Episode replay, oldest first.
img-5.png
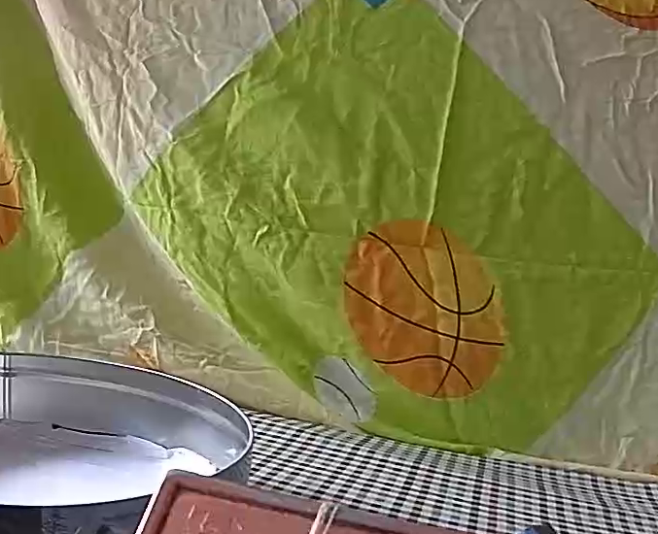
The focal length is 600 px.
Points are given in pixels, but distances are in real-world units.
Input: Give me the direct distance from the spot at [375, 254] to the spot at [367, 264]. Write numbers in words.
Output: One centimetre.
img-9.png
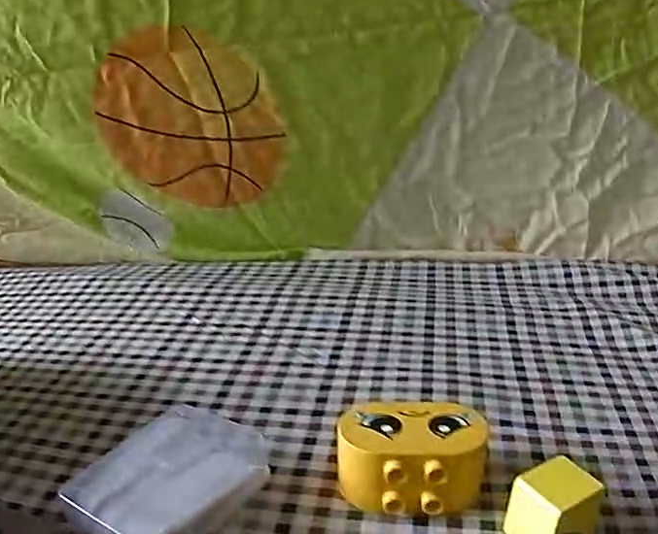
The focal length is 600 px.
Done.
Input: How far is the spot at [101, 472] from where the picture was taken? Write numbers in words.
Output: Twenty-two centimetres.
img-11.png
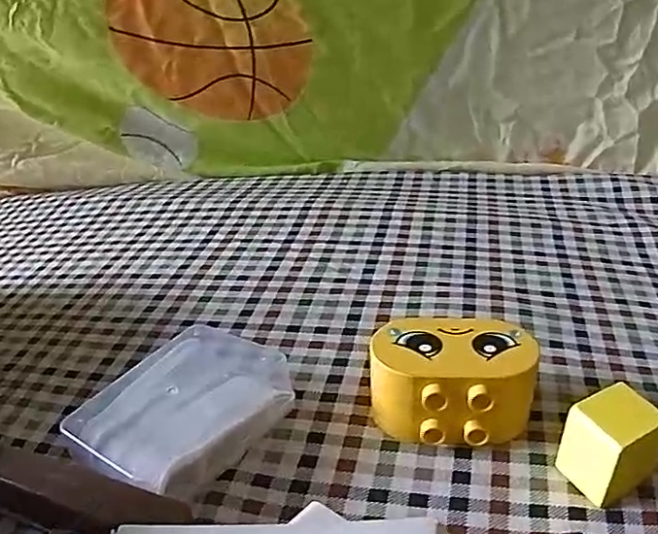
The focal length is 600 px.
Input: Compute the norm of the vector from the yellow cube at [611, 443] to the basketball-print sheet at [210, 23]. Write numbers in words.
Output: Thirty-nine centimetres.
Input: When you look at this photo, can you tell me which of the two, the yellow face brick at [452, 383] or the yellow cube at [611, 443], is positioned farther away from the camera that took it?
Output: The yellow face brick.
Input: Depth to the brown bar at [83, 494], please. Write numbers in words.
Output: Seventeen centimetres.
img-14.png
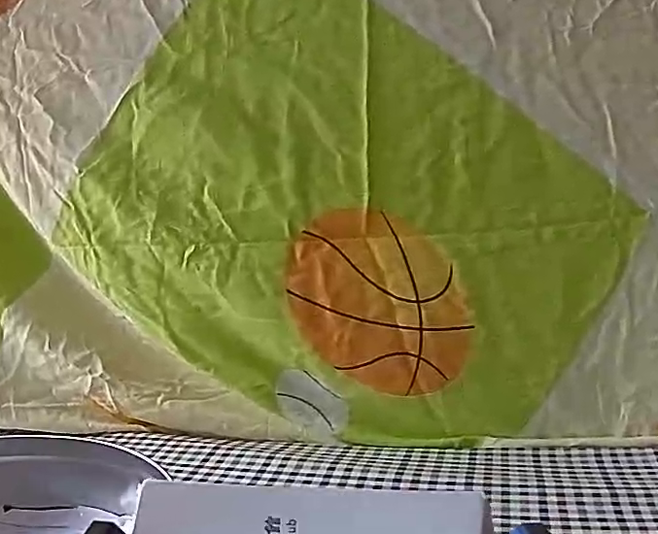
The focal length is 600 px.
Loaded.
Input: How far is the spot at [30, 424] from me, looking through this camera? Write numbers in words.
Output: Fifty-five centimetres.
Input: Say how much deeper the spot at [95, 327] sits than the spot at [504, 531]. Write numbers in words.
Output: Twenty centimetres.
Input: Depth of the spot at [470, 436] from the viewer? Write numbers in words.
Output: Fifty centimetres.
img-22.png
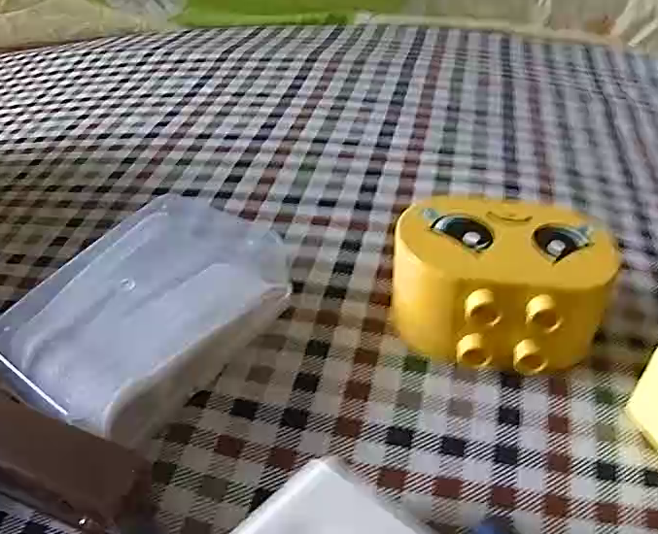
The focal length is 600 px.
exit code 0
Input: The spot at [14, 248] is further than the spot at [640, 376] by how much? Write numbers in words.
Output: Six centimetres.
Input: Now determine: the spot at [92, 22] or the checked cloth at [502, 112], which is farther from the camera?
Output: The spot at [92, 22].
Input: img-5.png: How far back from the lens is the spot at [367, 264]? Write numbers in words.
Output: Fifty-five centimetres.
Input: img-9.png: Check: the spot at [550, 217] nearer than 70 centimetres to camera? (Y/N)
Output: Y.
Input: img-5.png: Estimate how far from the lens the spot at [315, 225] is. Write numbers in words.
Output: Fifty-five centimetres.
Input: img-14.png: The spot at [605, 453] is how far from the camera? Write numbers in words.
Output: Forty-six centimetres.
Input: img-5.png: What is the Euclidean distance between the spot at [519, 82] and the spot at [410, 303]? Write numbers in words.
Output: Twenty-three centimetres.
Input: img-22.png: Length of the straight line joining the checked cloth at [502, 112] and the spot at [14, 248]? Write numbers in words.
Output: Twenty-three centimetres.
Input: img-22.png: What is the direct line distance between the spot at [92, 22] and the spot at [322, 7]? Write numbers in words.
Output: Eighteen centimetres.
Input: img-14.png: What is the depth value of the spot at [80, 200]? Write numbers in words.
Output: Fifty-two centimetres.
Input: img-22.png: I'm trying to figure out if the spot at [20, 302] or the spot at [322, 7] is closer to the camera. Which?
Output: The spot at [20, 302].
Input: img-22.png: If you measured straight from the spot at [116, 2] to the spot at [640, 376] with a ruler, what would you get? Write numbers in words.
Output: Forty-two centimetres.
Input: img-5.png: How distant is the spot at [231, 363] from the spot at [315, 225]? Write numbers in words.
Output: Seventeen centimetres.
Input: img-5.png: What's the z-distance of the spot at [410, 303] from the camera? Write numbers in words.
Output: Fifty-four centimetres.
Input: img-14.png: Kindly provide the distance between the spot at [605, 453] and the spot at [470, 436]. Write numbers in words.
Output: Twelve centimetres.
